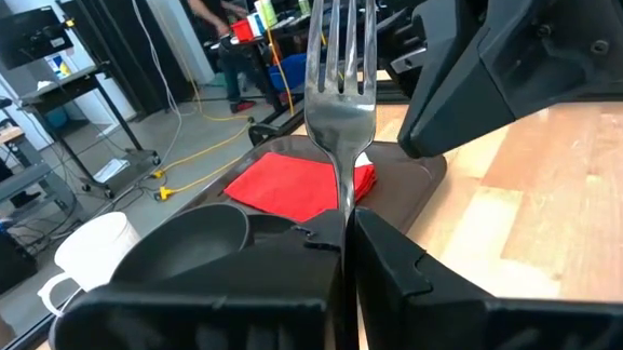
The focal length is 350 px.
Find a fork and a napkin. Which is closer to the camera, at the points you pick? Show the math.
Fork: pixel (339, 110), depth ≈ 10.6 cm
Napkin: pixel (284, 186), depth ≈ 53.4 cm
Comparison: 10.6 < 53.4
Closer to the camera: fork
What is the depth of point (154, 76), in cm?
500.6
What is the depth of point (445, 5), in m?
0.168
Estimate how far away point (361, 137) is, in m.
0.105
